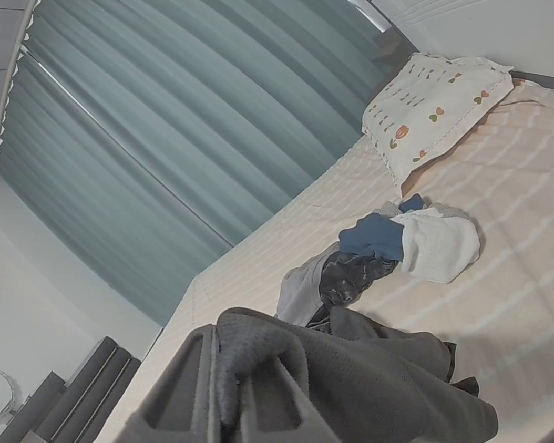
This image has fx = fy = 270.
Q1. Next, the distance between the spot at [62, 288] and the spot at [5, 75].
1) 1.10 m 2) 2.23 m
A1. 2

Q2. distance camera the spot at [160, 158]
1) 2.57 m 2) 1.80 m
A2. 2

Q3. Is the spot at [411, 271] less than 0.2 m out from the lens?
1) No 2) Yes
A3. 1

